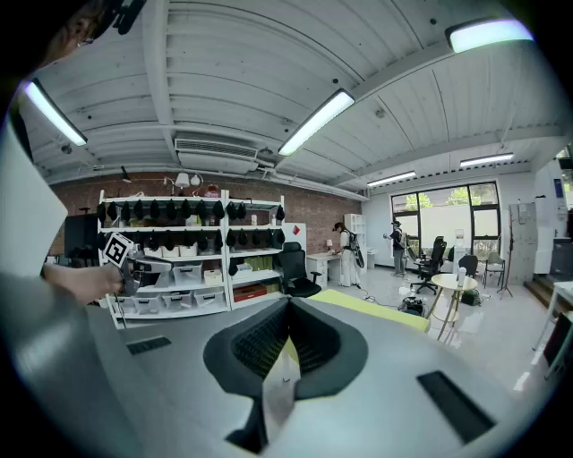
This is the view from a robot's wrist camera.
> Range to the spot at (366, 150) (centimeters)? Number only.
214.9
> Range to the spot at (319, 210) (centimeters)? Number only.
360.5
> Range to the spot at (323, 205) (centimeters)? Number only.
369.8
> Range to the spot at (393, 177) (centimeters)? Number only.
246.1
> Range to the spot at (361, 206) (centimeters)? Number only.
480.4
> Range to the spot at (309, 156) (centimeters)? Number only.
248.6
